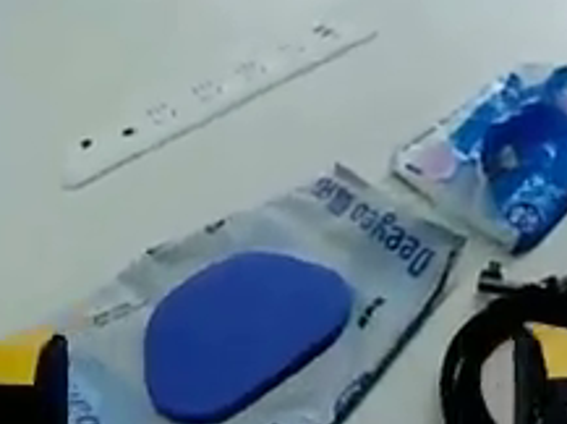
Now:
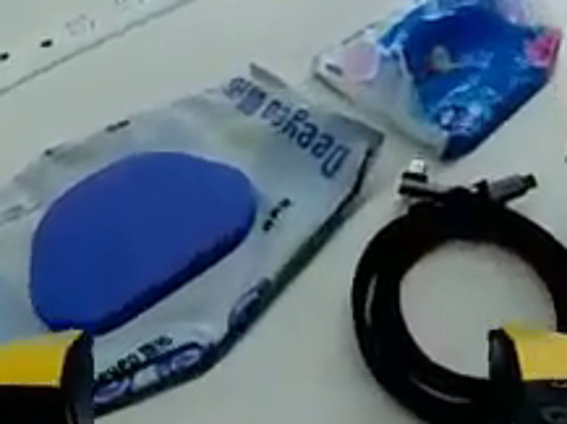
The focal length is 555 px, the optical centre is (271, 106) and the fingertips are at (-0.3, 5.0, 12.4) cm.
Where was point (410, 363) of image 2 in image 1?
out of view
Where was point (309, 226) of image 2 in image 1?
[401, 322]
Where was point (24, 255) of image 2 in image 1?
[137, 351]
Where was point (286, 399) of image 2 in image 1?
out of view
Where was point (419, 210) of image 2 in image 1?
[496, 305]
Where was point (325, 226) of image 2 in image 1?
[415, 322]
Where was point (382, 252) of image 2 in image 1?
[465, 343]
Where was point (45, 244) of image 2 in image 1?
[156, 340]
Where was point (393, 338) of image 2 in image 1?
[474, 418]
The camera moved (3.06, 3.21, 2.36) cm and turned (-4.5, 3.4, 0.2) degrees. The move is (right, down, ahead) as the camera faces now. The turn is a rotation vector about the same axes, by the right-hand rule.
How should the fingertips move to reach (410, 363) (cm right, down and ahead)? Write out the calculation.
Same point in image 1: out of view, so can't triangulate
Estimated depth ≈ 17.8 cm
Right of the camera ≈ 4.9 cm
Down from the camera ≈ 9.1 cm
From the fingertips = (right, down, depth) - fingertips = (4.9, 9.1, 17.8) - (-0.3, 5.0, 12.4) = (5.2, 4.1, 5.4) cm
Between the fingers? no
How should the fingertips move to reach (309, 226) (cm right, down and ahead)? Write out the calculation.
Same point in image 1: (401, 322)
Lens distortion: too large to triangulate
Estimated depth ≈ 23.1 cm
Right of the camera = (x - centre x) × depth / focal length = (309 - 271) × 23.1 / 555 = 1.6 cm
Down from the camera = (y - centre y) × depth / focal length = (226 - 106) × 23.1 / 555 = 5.0 cm
From the fingertips = (right, down, depth) - fingertips = (1.6, 5.0, 23.1) - (-0.3, 5.0, 12.4) = (1.9, 0.0, 10.7) cm
Between the fingers? no
